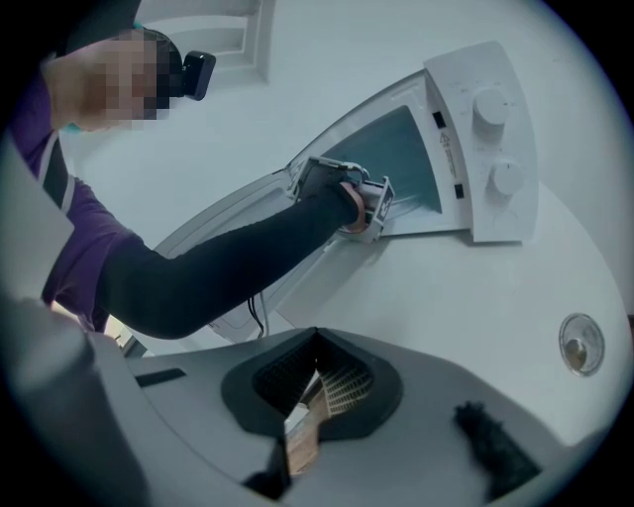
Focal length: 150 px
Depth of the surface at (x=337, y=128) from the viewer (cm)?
21.0 centimeters

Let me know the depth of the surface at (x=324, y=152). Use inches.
10.2 inches

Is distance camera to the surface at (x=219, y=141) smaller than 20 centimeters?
No

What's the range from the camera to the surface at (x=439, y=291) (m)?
0.168 meters

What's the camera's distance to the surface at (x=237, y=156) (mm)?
473 millimeters

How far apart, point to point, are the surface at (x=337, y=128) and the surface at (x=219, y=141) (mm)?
507 millimeters

